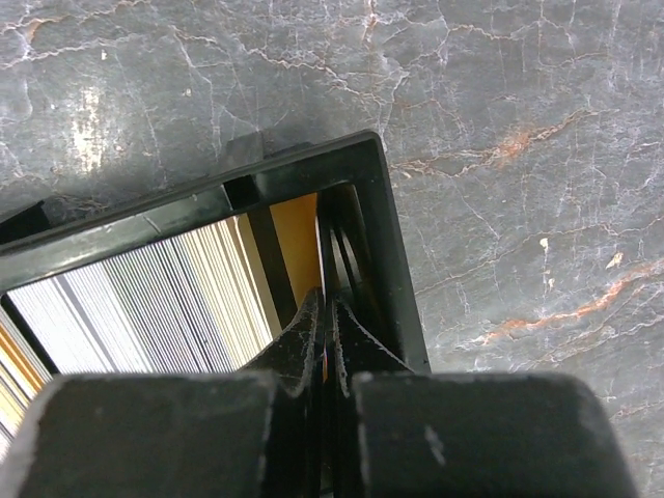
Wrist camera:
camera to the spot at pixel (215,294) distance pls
13.6 cm
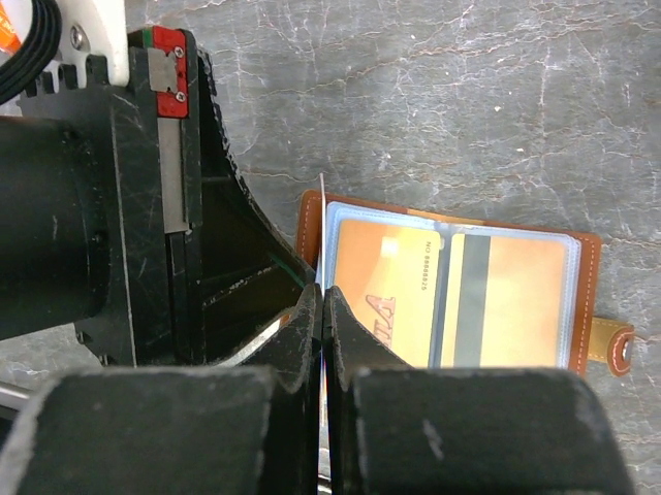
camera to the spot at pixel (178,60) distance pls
9.7 cm
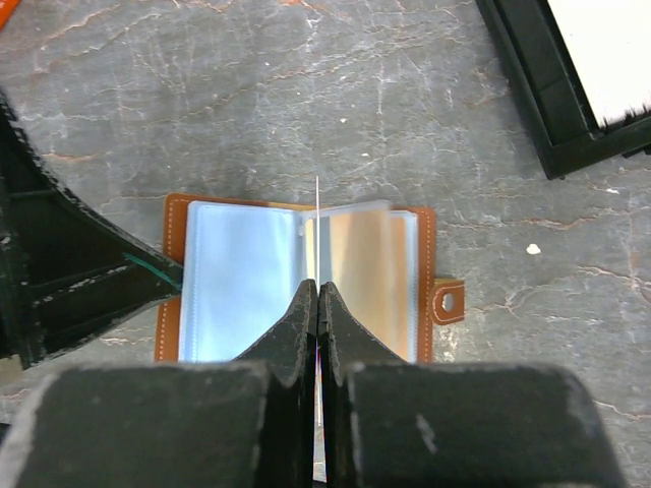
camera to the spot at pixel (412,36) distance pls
24.6 cm
